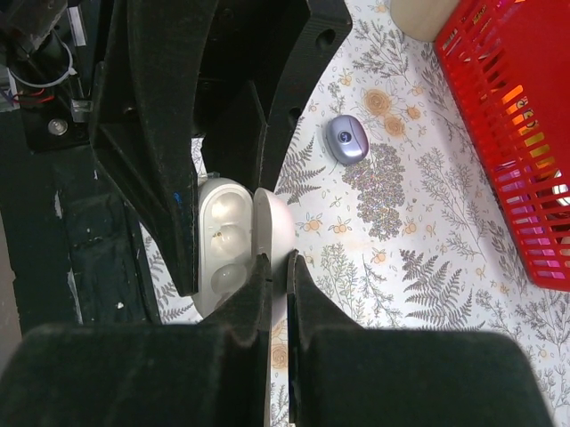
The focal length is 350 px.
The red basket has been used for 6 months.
> How far apart are the flowered tablecloth at 427,267 and the open white case at 223,236 in real space, point to point?
0.372 m
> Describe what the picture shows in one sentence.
A black gripper holds a small white case with rounded hollows above a floral-patterned cloth, with a small purplish-grey object and a red plastic basket nearby.
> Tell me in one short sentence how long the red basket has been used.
The red basket has been used for 6 months.
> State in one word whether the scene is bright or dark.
Bright
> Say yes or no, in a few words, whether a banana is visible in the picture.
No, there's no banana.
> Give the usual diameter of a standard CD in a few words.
About 12 centimetres.
